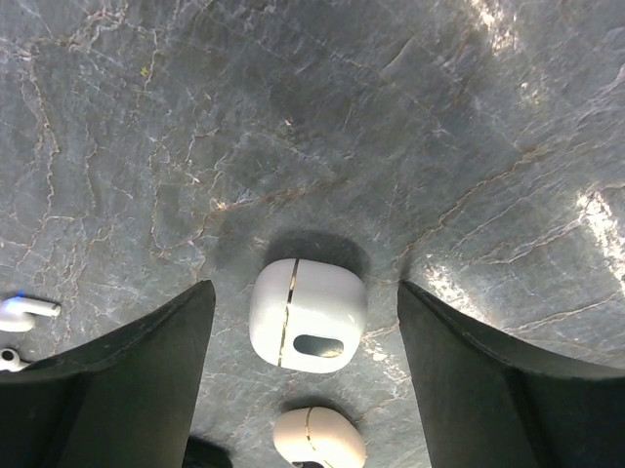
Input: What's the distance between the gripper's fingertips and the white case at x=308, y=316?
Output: Estimated at 0.6 inches.
